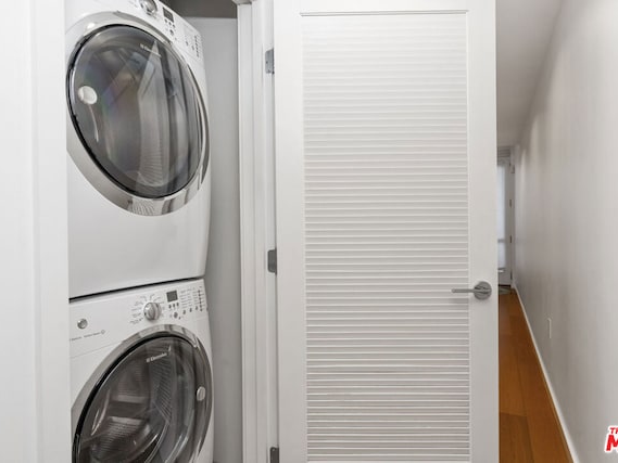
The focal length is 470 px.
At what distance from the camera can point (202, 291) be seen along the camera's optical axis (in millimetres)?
1640

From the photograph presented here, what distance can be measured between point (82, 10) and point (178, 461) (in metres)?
1.30

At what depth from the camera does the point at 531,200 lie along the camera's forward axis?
4.29 meters

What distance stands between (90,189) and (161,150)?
1.05 ft

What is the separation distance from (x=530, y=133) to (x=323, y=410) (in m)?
3.80

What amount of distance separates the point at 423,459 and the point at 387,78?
141 cm

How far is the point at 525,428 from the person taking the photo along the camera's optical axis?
8.06 feet

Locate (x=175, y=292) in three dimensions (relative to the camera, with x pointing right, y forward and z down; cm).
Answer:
(-42, 147, 19)

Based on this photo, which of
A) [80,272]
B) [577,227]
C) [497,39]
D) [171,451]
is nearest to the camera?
[80,272]

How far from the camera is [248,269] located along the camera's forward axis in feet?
5.98

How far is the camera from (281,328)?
69.6 inches

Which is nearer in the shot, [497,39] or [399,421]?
[399,421]

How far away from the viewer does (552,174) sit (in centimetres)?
294

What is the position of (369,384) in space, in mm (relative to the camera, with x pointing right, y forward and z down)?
(226, 1753, 569)

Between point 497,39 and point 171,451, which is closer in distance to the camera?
point 171,451

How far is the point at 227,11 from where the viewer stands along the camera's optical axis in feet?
6.31

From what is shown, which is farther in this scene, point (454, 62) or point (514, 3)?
point (514, 3)

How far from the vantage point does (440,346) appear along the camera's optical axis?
5.68ft

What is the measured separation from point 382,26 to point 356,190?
0.60 metres

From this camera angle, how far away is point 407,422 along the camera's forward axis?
175 centimetres

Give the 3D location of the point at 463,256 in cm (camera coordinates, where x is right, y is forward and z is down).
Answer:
(56, 171, 9)

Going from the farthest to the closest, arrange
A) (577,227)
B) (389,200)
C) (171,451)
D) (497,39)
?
1. (497,39)
2. (577,227)
3. (389,200)
4. (171,451)

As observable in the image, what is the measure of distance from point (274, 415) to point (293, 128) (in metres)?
1.10
